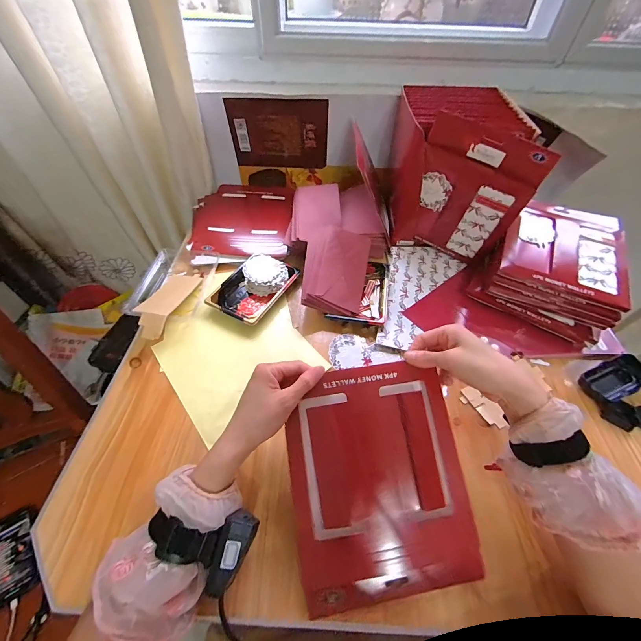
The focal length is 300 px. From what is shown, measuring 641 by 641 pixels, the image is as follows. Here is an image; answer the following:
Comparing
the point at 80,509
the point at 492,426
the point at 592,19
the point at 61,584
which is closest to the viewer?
the point at 61,584

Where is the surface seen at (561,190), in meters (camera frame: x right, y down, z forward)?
(0.555, -0.300, 0.701)

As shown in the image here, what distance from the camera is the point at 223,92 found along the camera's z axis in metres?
0.665

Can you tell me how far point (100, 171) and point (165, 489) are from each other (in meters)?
0.792

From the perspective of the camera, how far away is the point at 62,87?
0.620m

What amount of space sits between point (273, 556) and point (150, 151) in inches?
32.05

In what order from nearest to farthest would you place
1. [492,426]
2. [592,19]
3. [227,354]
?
1. [492,426]
2. [227,354]
3. [592,19]

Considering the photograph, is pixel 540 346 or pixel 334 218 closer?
pixel 540 346

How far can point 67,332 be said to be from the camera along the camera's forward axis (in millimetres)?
1013

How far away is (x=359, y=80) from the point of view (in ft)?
2.311

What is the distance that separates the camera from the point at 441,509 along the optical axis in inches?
13.05

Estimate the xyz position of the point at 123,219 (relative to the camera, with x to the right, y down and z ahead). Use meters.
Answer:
(-0.544, -0.279, 0.841)

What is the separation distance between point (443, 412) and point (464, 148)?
0.429m

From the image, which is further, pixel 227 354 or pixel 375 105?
pixel 375 105

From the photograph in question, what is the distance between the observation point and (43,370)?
621 millimetres

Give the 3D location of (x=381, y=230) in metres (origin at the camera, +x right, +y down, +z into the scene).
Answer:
(0.123, -0.181, 0.614)

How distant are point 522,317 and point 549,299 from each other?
52mm

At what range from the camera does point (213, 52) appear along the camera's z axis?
0.666 metres

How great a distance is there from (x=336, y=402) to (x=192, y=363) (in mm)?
266

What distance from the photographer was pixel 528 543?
0.352 meters

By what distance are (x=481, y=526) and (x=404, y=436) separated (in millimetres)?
145

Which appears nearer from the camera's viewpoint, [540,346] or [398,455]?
[398,455]

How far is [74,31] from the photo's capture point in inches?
22.18
